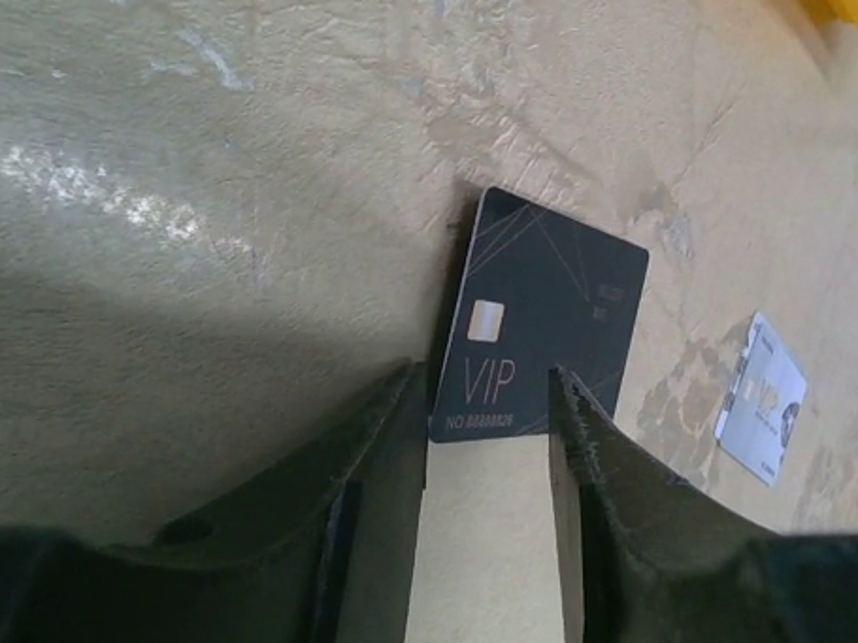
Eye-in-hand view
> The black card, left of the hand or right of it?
right
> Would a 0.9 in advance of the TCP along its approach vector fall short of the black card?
yes
